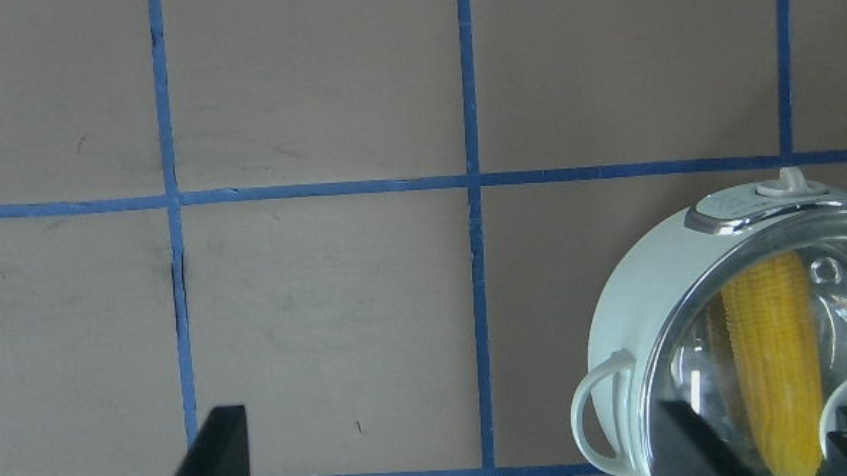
(1) How far past the fingertips, in the pointing direction, is the pot @ 647,309 in cm? Tell me briefly.
Solution: 24.8 cm.
(2) In this wrist-cam shot, is the pot @ 647,309 right of the fingers? Write 1 for yes and 0 for no.
Solution: 1
